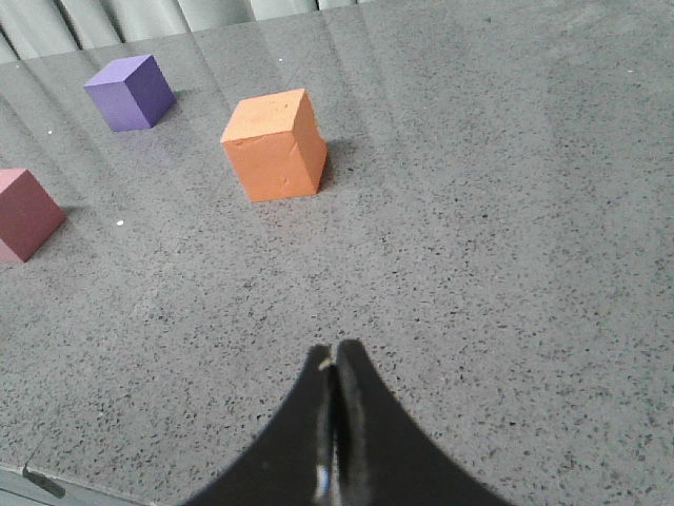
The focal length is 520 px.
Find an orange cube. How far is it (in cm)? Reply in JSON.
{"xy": [275, 147], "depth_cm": 39.1}
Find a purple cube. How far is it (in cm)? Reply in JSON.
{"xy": [130, 92], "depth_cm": 56.4}
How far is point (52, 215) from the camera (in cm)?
47.9
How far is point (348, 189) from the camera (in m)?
0.41
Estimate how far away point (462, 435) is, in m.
0.25
